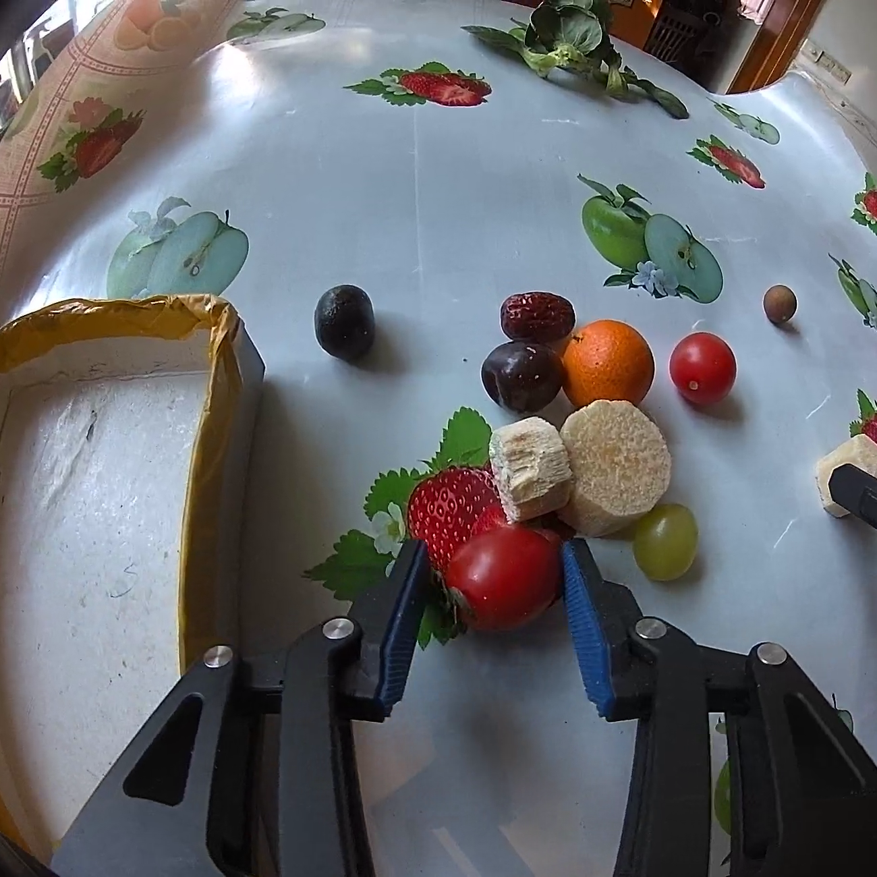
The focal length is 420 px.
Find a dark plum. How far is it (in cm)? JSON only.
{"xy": [521, 376], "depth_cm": 13.3}
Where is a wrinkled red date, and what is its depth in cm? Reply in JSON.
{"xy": [536, 316], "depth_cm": 15.0}
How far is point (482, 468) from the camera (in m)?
0.14
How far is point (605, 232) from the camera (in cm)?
18.9
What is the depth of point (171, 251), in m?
0.14
